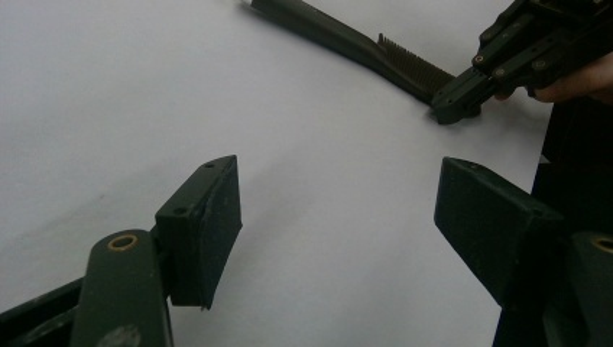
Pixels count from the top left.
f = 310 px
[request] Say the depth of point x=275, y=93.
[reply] Depth: 19.4 centimeters.
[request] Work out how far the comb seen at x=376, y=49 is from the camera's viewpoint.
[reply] Approximately 23.4 centimeters.
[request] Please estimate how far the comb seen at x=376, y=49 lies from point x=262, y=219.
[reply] Straight line: 16.0 centimeters.
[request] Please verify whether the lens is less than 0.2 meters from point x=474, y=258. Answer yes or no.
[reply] yes
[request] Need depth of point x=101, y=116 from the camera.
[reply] Maybe 14.5 centimeters.
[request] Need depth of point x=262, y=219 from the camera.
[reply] About 15.1 centimeters from the camera.
